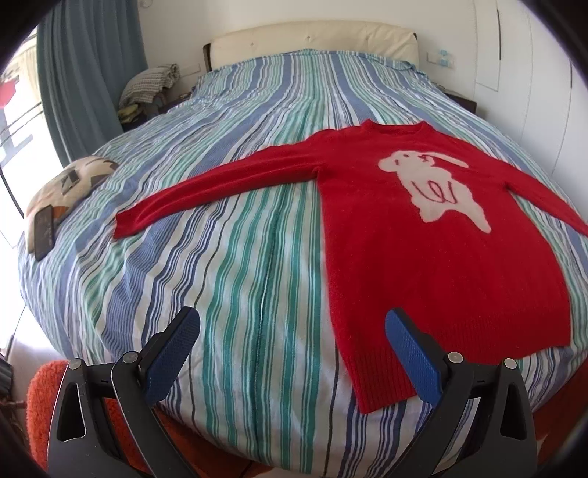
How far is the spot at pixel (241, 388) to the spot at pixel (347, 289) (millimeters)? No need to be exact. 117mm.
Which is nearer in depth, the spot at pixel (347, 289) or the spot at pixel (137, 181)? The spot at pixel (347, 289).
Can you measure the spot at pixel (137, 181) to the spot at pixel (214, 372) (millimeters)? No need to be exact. 441mm.
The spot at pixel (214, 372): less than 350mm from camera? Yep.
